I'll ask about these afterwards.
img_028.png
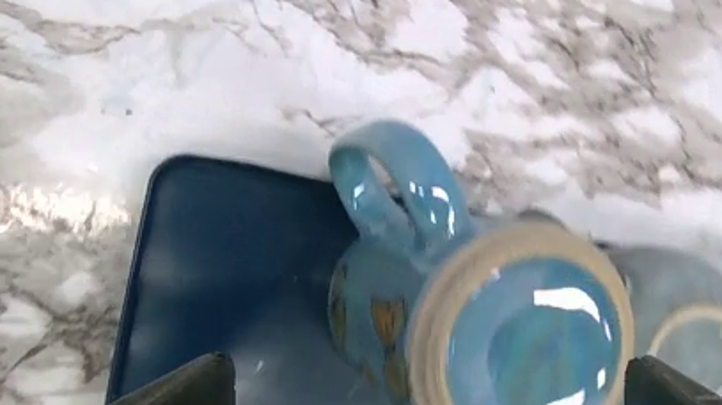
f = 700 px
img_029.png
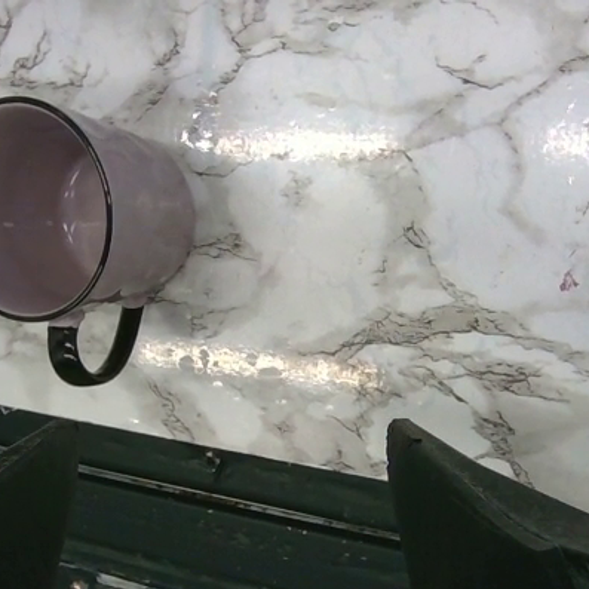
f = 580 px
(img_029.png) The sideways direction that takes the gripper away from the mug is right.
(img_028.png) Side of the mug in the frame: right.
